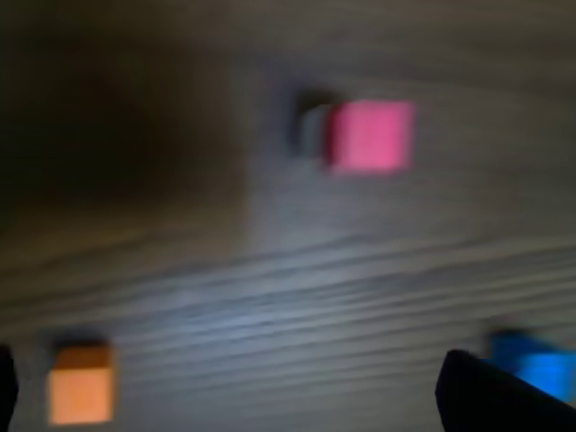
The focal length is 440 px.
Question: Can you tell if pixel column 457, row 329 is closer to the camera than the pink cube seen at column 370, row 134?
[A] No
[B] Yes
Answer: A

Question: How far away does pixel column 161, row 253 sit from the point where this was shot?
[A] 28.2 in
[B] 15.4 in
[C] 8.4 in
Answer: C

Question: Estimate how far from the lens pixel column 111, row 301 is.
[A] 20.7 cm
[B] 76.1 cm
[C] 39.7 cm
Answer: A

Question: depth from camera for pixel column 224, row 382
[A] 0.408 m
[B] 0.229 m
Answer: B

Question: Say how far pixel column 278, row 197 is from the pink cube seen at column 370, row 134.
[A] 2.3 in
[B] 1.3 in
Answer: A

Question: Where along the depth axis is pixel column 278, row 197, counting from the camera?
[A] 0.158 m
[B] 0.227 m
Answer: B

